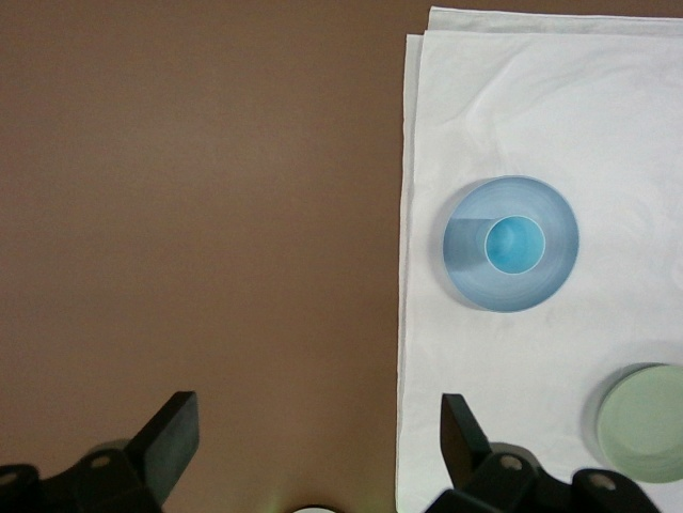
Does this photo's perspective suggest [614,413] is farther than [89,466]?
Yes

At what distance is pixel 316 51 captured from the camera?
22.38 inches

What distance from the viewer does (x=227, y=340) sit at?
632 millimetres

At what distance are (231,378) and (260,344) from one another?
74 mm

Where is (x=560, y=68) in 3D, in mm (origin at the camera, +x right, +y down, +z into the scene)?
(299, -266, 568)

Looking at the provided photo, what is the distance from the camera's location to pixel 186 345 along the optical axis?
0.634 meters

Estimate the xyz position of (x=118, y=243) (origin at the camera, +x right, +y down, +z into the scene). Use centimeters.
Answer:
(-33.6, -2.7, 61.1)

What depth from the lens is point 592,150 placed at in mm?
586

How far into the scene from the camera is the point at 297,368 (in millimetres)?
638

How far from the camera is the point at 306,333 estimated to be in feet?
2.067

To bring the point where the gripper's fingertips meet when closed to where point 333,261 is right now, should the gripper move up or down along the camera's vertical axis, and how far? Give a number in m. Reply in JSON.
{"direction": "up", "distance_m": 0.062}

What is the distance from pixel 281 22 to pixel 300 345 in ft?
1.512

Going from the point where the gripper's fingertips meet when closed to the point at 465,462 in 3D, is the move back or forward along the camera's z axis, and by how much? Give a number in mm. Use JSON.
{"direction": "back", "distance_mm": 47}

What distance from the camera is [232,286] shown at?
62.0cm

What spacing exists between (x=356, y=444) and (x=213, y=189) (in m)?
0.449

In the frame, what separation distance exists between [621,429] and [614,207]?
349 millimetres

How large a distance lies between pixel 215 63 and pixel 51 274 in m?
0.395

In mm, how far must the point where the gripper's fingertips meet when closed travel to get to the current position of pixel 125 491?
80

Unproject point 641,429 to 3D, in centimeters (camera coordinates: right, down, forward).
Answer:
(47.0, 26.5, 64.8)

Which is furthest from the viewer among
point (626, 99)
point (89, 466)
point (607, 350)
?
point (607, 350)

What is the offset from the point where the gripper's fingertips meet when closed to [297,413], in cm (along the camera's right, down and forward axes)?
(-6.4, 17.6, 48.3)

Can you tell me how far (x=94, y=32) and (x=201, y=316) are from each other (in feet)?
1.391

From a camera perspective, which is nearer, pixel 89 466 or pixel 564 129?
pixel 89 466

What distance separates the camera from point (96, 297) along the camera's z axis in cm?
62.3

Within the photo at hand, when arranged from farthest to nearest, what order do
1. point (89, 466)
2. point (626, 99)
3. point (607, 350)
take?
1. point (607, 350)
2. point (626, 99)
3. point (89, 466)

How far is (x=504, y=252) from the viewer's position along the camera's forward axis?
0.604 metres

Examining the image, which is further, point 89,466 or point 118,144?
point 118,144
